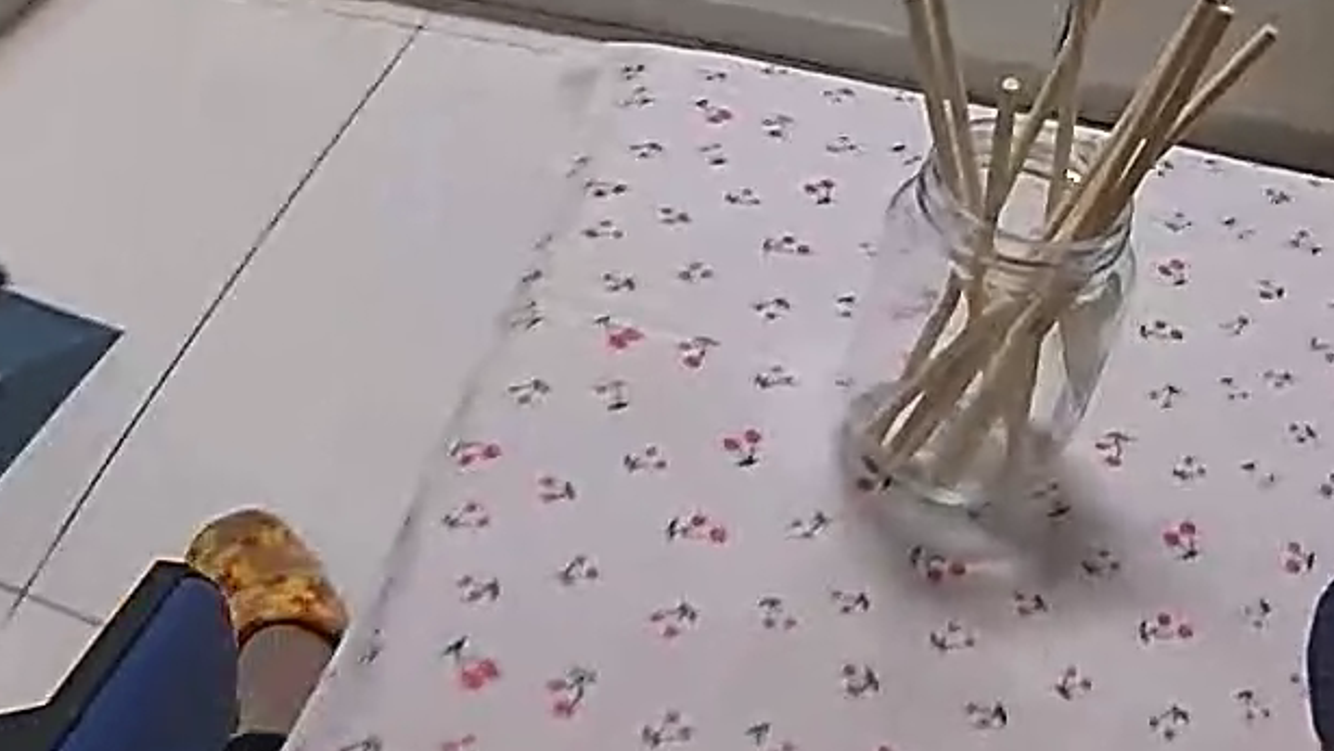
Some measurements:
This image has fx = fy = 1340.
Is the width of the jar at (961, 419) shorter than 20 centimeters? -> yes
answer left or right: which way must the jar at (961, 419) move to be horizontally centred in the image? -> left
